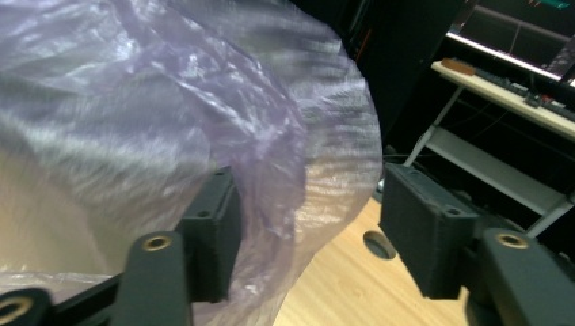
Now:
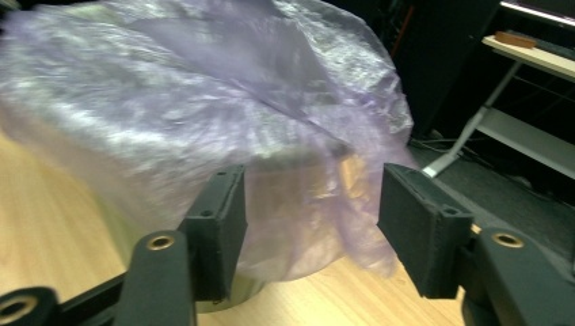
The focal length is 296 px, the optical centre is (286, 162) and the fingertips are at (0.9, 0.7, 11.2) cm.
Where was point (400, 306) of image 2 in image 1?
[356, 319]
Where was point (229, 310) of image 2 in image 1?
out of view
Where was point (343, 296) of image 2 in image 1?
[300, 313]
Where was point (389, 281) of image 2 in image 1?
[345, 295]
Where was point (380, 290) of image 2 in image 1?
[337, 304]
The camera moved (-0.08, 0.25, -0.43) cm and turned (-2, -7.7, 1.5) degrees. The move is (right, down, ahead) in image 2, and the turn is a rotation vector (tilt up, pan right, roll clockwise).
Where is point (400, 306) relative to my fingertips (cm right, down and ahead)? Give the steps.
In image 1: (356, 319)
Lens distortion: small
Corrected for the turn = (356, 319) rotated by (2, 7.7, -1.5) degrees = (402, 310)
Disparity in y = 310 - 306 = 4 px, too small to triangulate
Depth by eye ≈ 30.3 cm
Right of the camera = (x - centre x) * depth / focal length = (400 - 286) * 30.3 / 296 = 11.7 cm
Down from the camera = (y - centre y) * depth / focal length = (306 - 162) * 30.3 / 296 = 14.7 cm
From the fingertips = (right, down, depth) - fingertips = (11.7, 14.7, 30.3) - (0.9, 0.7, 11.2) = (10.8, 14.0, 19.1) cm
Between the fingers? no
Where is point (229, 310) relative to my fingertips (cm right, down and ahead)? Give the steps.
In image 1: out of view, so can't triangulate
Depth by eye ≈ 26.3 cm
Right of the camera = (x - centre x) * depth / focal length = (229 - 286) * 26.3 / 296 = -5.1 cm
Down from the camera = (y - centre y) * depth / focal length = (310 - 162) * 26.3 / 296 = 13.2 cm
From the fingertips = (right, down, depth) - fingertips = (-5.1, 13.2, 26.3) - (0.9, 0.7, 11.2) = (-6.0, 12.5, 15.1) cm
Between the fingers? no
